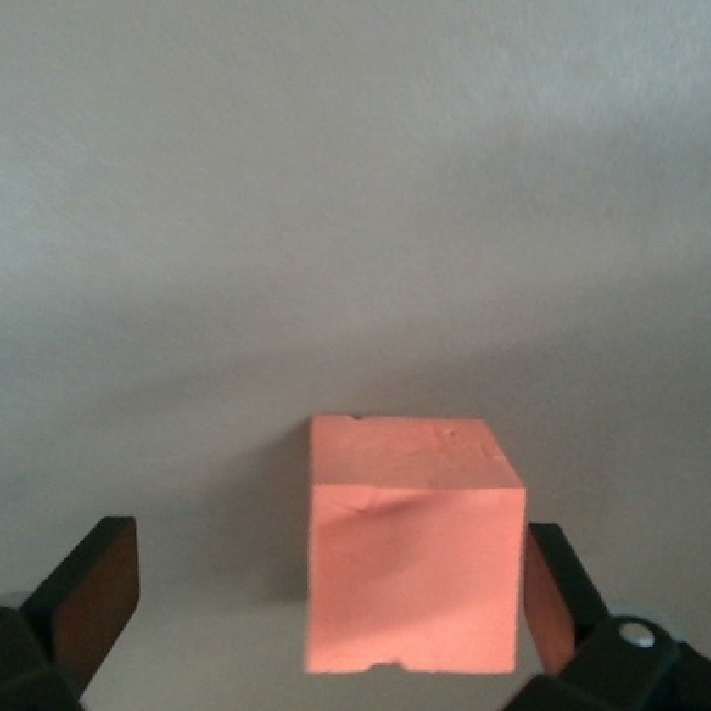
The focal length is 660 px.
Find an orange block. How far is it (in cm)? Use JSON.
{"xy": [416, 543], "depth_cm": 18.1}
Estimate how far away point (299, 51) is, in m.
0.21
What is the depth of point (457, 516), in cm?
18.0
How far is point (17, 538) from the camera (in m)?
0.24
